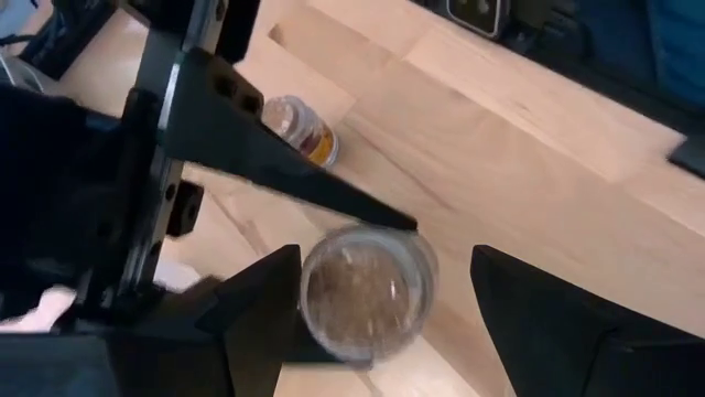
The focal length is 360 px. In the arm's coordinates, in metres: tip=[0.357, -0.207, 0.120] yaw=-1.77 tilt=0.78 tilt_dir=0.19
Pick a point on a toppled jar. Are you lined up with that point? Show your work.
Toppled jar: pixel (290, 117)
Where the gripper would land if lowered straight down: (388, 264)
Gap right in the image ≈ -0.078 m
Gap up in the image ≈ 0.111 m
Image right, in the arm's axes = (cos(yaw), sin(yaw)) = (cos(-1.77), sin(-1.77)) = (-0.198, -0.980)
Image up, in the arm's axes = (-sin(yaw), cos(yaw)) = (0.980, -0.198)
Move = gap right * image right + gap up * image up = -0.078 * (-0.198, -0.980) + 0.111 * (0.980, -0.198) = (0.124, 0.054) m
Target = tip + move = (0.357, -0.207) + (0.124, 0.054) = (0.481, -0.153) m
Distance to move = sqrt(0.124^2 + 0.054^2) = 0.135 m
Lined up (within 0.02 m)? 0.135 >= 0.02, so no
